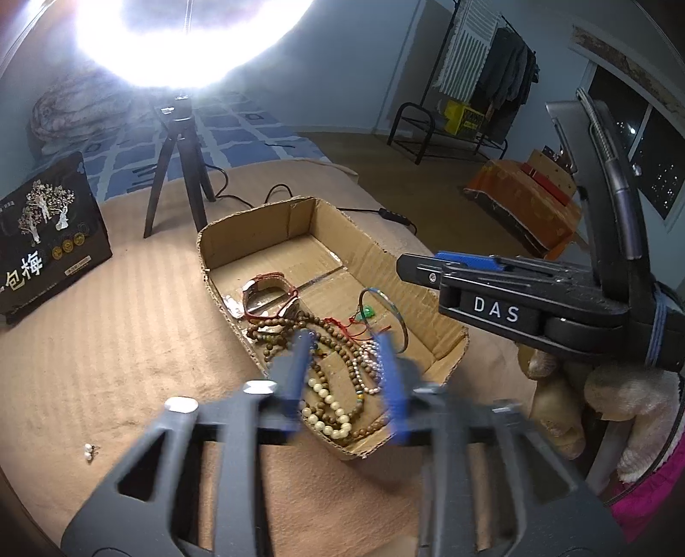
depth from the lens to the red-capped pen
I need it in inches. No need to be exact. red-capped pen not visible
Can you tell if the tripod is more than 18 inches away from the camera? no
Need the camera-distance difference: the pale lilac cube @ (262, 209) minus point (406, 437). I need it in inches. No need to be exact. not in the image
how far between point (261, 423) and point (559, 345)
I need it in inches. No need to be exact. 4 inches
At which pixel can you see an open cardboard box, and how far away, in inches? (252, 231), 12 inches
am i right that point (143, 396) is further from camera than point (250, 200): no
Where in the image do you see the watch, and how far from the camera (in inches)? (267, 296), 11 inches
